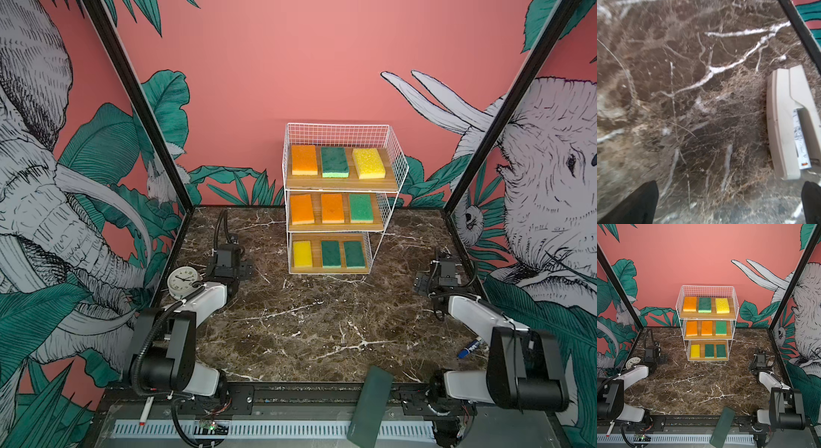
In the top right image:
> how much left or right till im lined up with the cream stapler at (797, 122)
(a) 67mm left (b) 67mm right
b
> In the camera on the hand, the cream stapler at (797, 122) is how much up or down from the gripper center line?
8mm up.
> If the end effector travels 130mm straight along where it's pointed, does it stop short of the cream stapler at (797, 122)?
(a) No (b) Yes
a
